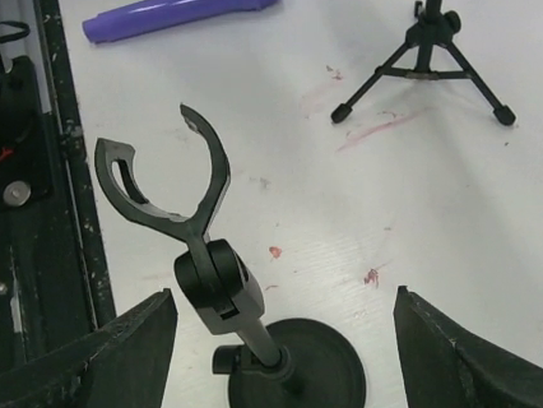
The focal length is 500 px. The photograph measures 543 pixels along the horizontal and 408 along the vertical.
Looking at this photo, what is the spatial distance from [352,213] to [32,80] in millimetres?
406

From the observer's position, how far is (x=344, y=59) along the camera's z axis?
560 millimetres

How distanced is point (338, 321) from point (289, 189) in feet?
0.46

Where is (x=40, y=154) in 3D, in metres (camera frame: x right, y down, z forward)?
(-0.247, -0.052, 0.555)

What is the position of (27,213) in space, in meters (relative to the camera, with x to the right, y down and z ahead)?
(-0.250, 0.011, 0.530)

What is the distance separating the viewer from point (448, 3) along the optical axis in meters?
0.57

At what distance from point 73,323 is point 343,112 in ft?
1.09

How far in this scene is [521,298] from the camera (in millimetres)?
417

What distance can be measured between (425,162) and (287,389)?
254mm

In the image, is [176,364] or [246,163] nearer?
[176,364]

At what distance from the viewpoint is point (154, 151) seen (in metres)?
0.54

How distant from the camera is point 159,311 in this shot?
0.13 m

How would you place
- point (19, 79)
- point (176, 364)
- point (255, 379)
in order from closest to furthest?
point (255, 379)
point (176, 364)
point (19, 79)

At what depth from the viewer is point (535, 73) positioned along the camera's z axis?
517 millimetres

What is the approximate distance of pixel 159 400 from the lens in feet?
0.43

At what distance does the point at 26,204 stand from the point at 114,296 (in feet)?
0.48

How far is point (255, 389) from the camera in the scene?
1.344ft

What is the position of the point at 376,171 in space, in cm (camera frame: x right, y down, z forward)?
(10.5, -3.2, 49.4)

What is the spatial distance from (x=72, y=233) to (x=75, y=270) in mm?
41

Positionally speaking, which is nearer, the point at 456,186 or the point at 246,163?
the point at 456,186

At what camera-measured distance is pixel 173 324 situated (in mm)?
149

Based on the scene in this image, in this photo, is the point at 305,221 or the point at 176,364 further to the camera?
the point at 305,221

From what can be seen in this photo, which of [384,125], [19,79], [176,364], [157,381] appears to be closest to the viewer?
[157,381]
